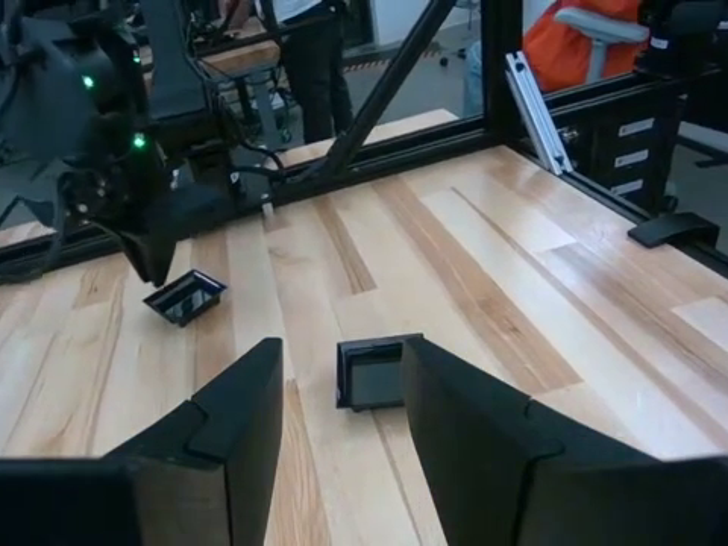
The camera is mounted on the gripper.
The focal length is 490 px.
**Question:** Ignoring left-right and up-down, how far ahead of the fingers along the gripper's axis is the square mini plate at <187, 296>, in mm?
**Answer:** 340

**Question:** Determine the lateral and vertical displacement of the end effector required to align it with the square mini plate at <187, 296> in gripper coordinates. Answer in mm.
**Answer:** left 120, down 122

